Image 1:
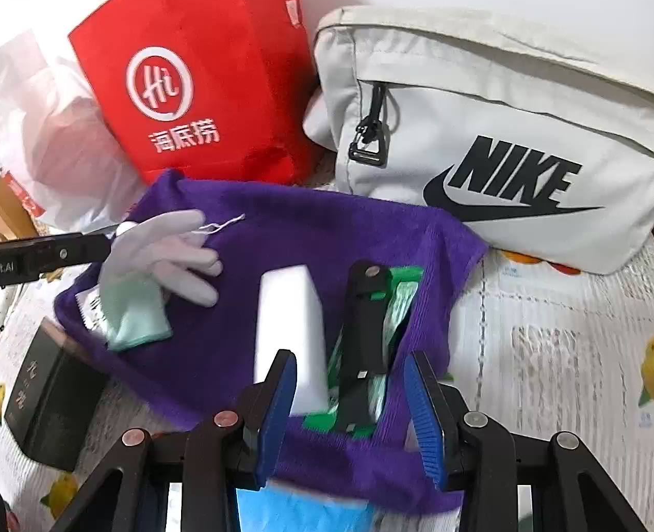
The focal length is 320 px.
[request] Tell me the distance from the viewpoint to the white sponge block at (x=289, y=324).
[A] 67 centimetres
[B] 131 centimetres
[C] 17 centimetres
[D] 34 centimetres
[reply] C
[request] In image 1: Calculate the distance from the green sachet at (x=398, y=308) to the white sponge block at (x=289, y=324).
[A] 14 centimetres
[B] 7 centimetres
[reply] B
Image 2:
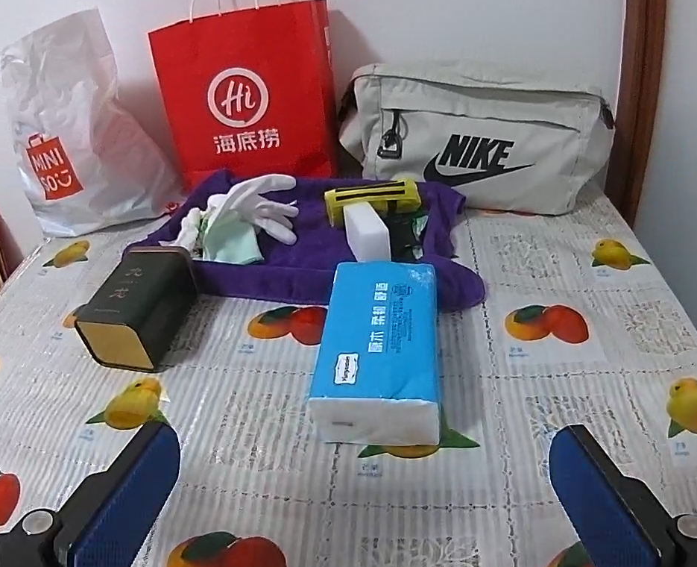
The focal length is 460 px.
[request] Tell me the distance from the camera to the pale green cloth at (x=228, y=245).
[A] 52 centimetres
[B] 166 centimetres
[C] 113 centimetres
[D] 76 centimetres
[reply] A
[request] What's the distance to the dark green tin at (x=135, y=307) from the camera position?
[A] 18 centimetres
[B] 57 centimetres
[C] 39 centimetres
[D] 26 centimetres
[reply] C
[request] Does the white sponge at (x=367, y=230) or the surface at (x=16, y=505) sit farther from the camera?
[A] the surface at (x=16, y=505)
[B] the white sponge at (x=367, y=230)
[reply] B
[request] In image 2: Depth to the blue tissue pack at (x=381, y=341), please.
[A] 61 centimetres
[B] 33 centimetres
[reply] B
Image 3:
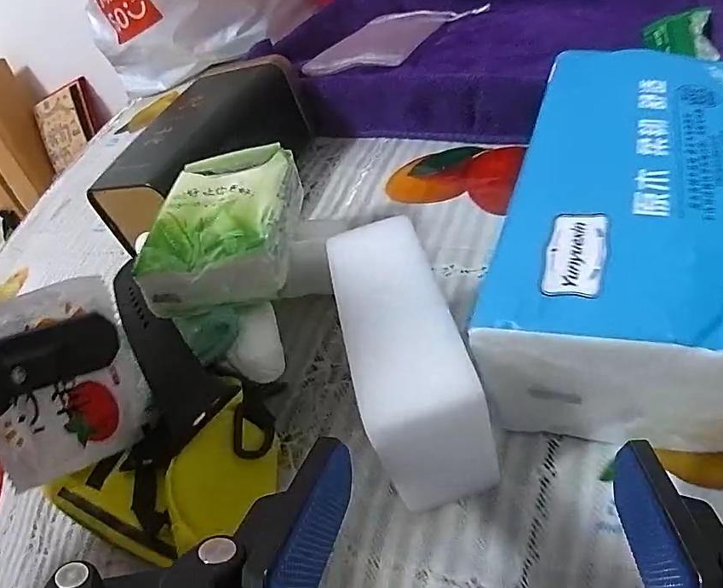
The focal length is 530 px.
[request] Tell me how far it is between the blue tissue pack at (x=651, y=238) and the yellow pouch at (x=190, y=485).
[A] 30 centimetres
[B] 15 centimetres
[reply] B
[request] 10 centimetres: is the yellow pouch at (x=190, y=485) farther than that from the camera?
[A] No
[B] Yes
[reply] B
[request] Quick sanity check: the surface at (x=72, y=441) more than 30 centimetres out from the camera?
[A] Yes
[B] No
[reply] B
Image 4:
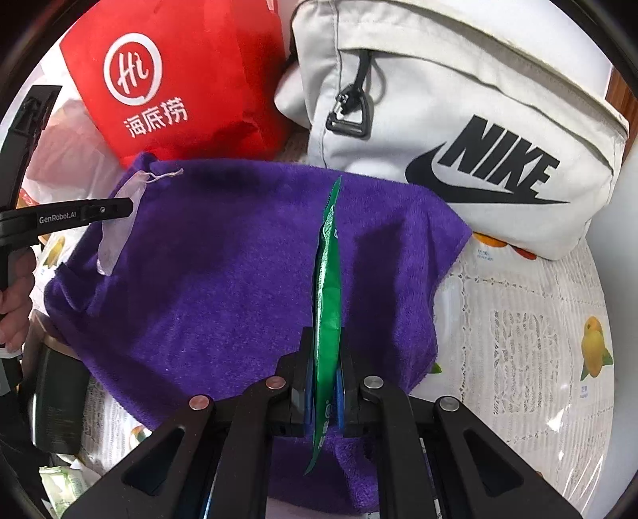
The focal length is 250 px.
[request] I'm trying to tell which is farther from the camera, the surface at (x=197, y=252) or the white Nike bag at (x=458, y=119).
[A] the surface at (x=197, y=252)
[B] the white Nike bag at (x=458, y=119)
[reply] A
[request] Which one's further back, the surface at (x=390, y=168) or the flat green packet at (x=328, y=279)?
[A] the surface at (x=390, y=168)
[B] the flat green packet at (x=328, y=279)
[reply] A
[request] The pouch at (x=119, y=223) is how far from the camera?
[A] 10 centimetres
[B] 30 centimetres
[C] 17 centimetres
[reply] C
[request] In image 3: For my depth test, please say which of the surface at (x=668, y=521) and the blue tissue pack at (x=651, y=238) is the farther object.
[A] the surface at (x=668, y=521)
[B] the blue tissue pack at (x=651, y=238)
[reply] B
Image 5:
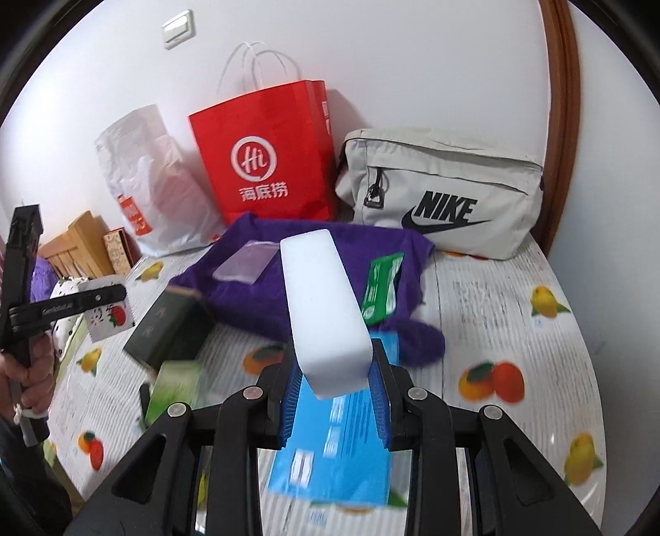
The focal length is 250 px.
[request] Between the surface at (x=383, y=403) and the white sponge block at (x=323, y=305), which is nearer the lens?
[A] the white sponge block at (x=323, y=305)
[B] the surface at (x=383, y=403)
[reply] B
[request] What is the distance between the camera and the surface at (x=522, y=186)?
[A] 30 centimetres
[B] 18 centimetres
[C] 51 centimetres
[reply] A
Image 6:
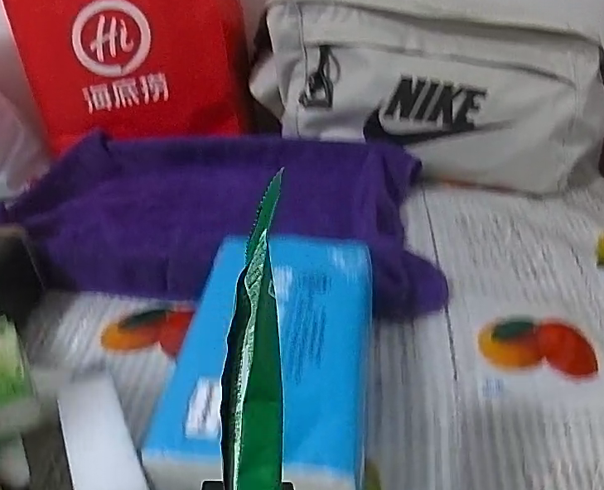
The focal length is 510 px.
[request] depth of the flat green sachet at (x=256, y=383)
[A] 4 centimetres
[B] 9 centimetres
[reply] B
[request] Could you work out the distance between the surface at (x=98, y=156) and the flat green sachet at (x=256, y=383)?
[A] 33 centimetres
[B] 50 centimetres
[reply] B
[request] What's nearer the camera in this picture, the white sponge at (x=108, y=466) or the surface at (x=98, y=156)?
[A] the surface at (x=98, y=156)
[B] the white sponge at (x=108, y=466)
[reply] B
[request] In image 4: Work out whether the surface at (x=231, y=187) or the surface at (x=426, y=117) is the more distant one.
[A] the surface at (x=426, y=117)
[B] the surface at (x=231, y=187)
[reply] B
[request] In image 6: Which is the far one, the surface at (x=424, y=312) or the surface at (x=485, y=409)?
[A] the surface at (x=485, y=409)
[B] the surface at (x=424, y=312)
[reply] B
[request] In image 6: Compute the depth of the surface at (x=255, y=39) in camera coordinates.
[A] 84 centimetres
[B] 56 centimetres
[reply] B
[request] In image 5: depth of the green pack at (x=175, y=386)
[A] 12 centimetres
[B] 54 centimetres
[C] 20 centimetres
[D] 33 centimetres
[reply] C
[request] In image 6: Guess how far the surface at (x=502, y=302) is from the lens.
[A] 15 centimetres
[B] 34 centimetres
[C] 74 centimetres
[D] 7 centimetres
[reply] B
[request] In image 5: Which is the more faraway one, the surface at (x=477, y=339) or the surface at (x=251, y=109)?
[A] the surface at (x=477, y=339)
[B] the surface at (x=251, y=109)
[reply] B
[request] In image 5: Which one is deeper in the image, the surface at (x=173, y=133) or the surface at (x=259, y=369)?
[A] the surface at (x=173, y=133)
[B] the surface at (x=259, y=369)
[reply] A
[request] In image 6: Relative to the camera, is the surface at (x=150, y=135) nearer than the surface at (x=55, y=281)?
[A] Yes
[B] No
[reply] B
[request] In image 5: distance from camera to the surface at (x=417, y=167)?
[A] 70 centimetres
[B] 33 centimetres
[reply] B
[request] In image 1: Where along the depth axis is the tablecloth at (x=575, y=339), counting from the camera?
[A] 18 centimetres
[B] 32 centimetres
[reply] A
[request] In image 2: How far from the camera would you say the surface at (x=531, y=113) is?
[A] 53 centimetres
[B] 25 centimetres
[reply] A
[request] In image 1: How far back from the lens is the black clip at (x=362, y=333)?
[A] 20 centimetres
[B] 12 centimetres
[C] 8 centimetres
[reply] A
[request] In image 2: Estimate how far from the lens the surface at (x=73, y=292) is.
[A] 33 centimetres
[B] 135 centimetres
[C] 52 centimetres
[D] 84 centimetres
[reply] C
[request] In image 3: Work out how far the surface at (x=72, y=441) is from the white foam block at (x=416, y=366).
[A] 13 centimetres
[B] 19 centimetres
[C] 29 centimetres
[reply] A
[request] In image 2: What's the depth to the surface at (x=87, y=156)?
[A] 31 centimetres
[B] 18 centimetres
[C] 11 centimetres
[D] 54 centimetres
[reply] D
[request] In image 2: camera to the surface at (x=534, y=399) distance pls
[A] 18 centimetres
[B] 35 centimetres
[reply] B
